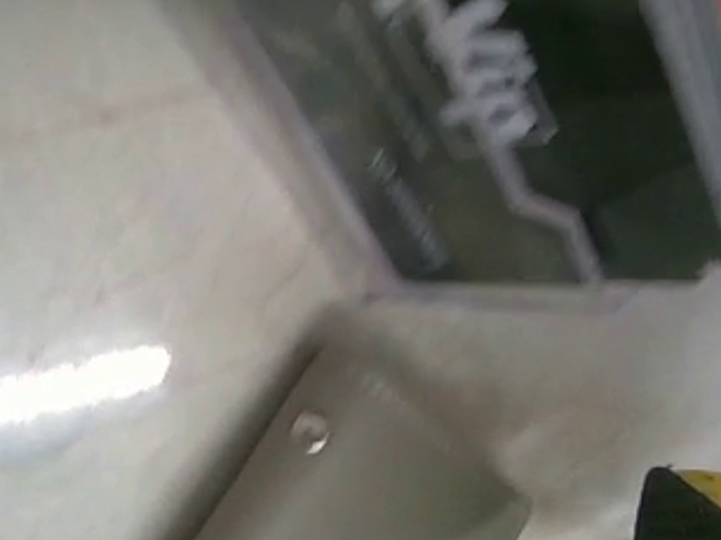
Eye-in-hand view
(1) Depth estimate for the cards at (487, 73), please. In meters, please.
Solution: about 0.13 meters
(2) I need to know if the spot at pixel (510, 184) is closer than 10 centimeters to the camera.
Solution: no
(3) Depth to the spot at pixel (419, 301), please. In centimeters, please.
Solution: about 20 centimeters
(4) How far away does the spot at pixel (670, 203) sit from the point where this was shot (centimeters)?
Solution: about 13 centimeters
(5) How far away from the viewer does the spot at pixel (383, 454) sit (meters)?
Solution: about 0.18 meters
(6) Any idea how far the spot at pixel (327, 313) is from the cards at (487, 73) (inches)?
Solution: about 3 inches
